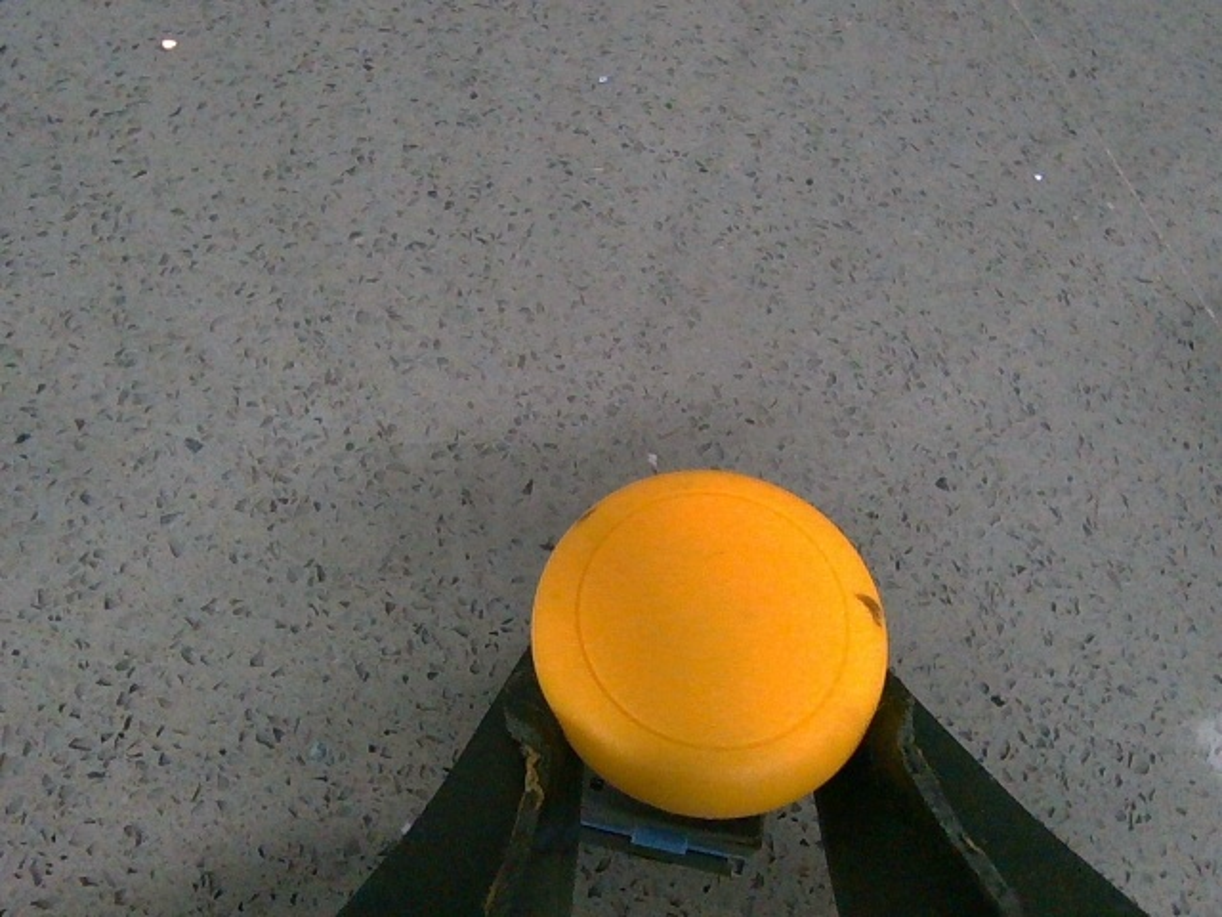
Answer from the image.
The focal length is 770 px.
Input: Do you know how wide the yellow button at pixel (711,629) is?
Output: 3.5 centimeters
